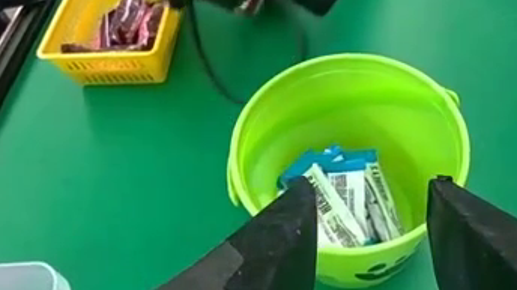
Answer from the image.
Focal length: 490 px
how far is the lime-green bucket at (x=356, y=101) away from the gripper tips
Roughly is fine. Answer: 27cm
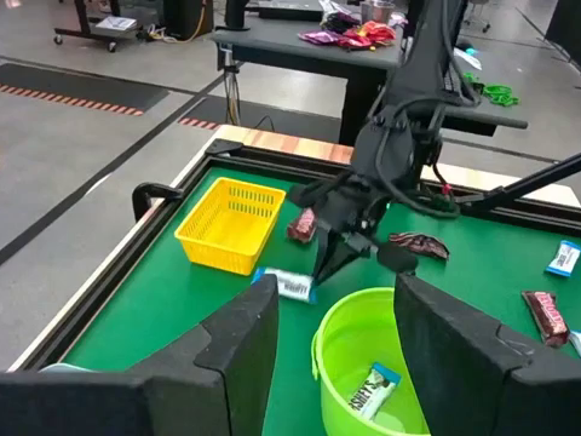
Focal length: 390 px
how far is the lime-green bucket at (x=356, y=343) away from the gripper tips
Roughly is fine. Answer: 33cm
